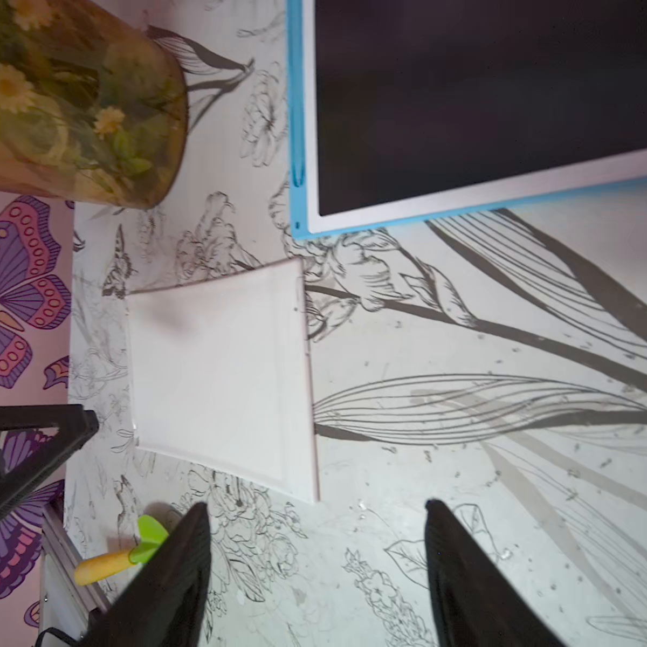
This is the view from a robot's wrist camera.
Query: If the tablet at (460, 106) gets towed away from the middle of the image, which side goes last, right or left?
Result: left
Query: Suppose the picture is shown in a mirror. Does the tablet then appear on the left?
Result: yes
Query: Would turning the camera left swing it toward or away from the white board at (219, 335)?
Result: toward
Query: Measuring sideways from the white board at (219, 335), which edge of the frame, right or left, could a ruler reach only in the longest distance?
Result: right
